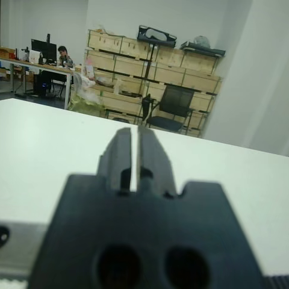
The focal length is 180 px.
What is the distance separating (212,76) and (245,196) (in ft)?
9.188

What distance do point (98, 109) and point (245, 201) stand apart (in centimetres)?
246.3

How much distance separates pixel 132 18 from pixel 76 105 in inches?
76.57

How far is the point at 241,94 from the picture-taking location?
2.536m

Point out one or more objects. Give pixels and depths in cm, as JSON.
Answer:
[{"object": "person", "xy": [63, 58], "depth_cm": 342.9}]

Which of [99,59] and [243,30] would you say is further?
[99,59]

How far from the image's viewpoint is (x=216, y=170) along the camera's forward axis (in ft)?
1.505

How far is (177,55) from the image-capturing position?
2956mm

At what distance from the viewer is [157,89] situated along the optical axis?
292.9 cm

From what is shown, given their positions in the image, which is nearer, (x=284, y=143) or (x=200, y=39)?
(x=284, y=143)

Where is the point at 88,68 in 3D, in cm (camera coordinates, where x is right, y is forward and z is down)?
(-91.8, 288.3, -125.7)

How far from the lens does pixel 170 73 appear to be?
2854mm

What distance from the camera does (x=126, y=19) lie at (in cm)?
312.9

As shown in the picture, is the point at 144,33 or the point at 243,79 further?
the point at 144,33

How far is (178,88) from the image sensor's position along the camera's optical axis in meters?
2.603

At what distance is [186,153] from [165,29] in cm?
334.7

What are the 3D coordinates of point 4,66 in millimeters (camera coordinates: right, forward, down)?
(-3191, 3832, -1783)

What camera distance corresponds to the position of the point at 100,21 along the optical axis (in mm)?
3153
